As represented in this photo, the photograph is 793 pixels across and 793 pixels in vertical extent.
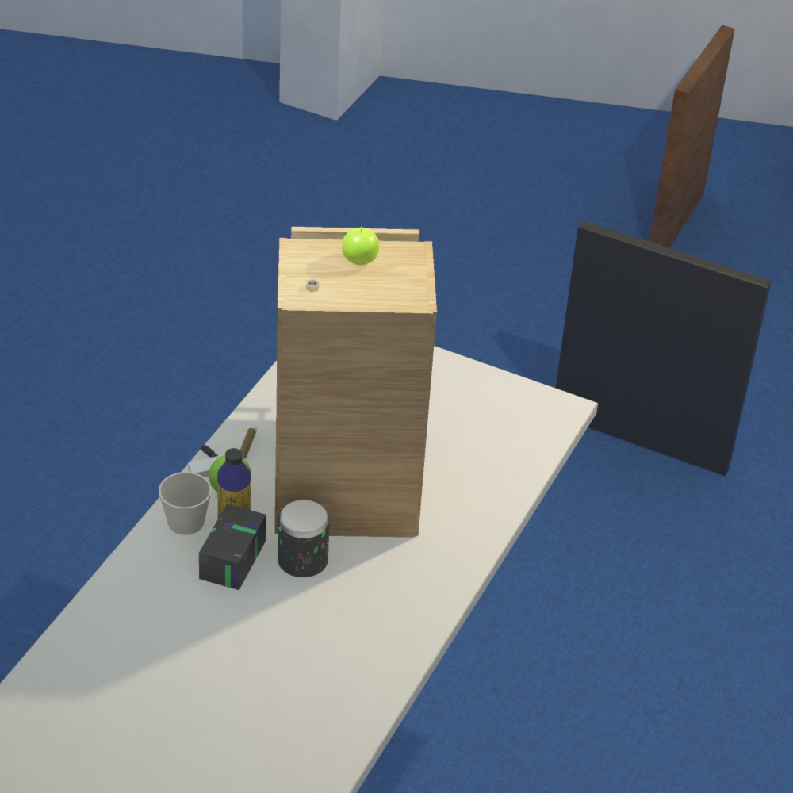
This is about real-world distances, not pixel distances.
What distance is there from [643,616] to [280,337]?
1690 millimetres

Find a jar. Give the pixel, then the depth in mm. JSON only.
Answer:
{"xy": [303, 538], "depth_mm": 3289}

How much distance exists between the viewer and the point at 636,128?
19.884 feet

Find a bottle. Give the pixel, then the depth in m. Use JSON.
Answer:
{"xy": [233, 482], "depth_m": 3.359}

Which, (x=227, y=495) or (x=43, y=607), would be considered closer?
(x=227, y=495)

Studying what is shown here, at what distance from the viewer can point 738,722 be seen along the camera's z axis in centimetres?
429.3

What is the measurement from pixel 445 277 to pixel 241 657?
239.0 cm

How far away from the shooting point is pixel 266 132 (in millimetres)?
5940

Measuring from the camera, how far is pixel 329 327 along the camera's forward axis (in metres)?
3.119

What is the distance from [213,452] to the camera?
3.563 m

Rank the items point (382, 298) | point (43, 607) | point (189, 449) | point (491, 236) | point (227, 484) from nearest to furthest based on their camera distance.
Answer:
1. point (382, 298)
2. point (227, 484)
3. point (43, 607)
4. point (189, 449)
5. point (491, 236)

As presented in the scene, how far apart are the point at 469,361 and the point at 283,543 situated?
2.231ft

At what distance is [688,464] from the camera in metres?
4.915

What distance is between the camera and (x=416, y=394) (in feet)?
10.557

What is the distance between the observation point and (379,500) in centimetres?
337.7

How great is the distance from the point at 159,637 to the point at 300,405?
45.1 centimetres

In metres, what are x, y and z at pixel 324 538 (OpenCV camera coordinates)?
(-0.122, 0.241, 3.309)

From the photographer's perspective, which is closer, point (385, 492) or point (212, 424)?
point (385, 492)

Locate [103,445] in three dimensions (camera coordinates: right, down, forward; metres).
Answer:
(-0.731, 0.122, 4.859)
